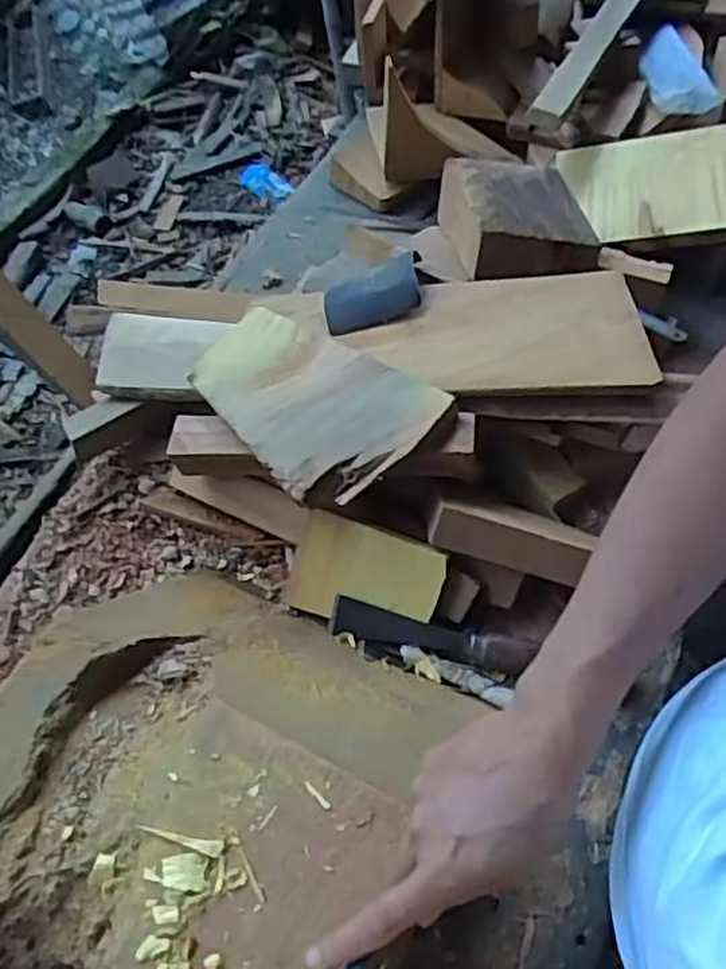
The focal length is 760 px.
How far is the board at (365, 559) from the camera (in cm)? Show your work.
Endpoints: (294, 555), (438, 601)
True span ≈ 13.7 cm
Span in pixels = √((438 − 294)² + (601 − 555)²) = 151 px
Distance = focal length × true span / span in pixels = 760 × 13.7 / 151 = 69.0 cm
